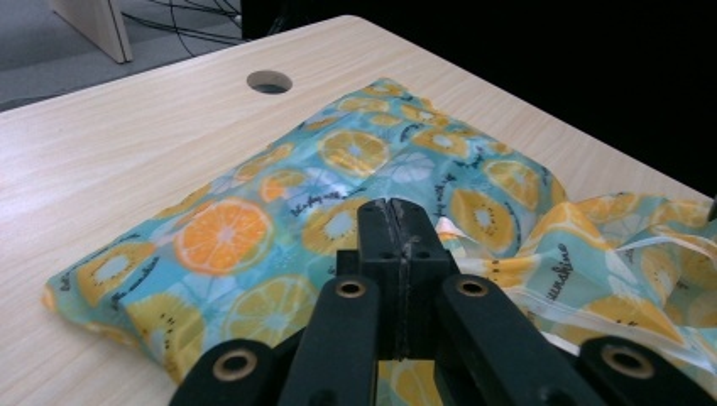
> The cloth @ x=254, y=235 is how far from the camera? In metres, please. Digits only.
0.202
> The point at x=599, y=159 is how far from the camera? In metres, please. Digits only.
0.447
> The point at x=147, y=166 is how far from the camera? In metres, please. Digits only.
0.294
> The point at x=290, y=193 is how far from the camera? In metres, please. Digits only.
0.227
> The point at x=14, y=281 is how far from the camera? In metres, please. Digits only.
0.213
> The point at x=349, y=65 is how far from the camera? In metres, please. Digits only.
0.484
